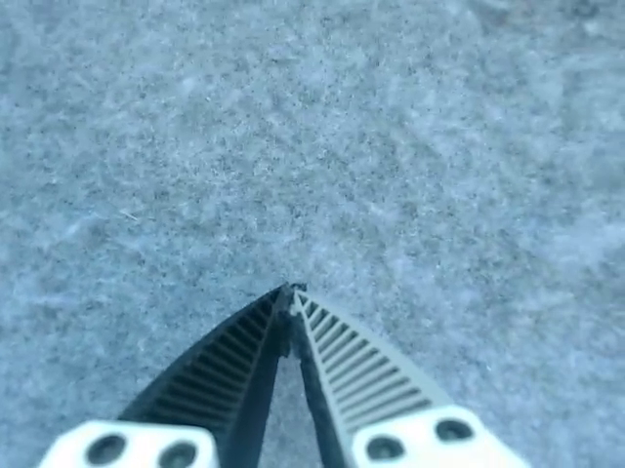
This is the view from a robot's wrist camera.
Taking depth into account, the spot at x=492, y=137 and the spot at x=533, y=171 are 0.6 inches apart.
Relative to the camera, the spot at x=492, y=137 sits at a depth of 5.5 inches.
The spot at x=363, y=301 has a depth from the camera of 5.4 inches.
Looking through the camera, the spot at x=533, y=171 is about 5.4 inches away.
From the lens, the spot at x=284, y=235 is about 5.5 inches away.
